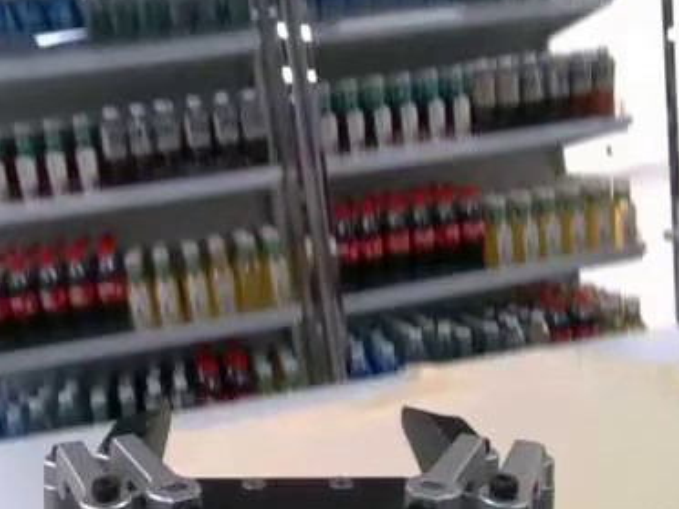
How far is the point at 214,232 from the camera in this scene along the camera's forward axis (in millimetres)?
1808

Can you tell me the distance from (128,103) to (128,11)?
31.8 centimetres

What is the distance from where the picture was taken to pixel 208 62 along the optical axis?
1.626m

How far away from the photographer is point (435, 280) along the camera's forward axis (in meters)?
1.653

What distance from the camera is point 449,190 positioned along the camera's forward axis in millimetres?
1728

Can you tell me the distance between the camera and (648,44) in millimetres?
2451

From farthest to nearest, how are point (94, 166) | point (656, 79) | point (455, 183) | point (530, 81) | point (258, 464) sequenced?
point (656, 79) > point (455, 183) > point (530, 81) > point (94, 166) > point (258, 464)

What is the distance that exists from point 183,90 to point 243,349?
76.9 cm

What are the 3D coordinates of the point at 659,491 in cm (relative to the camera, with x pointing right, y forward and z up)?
(23.6, 48.2, -17.8)

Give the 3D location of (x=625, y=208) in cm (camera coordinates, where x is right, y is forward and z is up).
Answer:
(78.1, 181.1, 12.4)

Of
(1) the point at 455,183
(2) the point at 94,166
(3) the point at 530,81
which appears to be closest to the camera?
(2) the point at 94,166

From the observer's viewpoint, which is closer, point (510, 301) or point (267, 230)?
point (267, 230)

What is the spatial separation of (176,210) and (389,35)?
76.9 cm

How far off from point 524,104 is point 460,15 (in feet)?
0.976

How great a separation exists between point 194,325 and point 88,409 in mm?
355

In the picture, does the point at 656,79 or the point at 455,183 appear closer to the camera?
the point at 455,183

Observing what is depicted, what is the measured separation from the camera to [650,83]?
97.40 inches

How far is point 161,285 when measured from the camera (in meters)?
1.477

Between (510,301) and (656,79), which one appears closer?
(510,301)

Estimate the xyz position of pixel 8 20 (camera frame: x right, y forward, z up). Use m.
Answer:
(-0.800, 1.370, 0.568)

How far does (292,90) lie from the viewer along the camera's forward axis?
143.7 centimetres

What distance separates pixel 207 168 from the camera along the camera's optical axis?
1533 millimetres

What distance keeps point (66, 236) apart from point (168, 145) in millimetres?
472
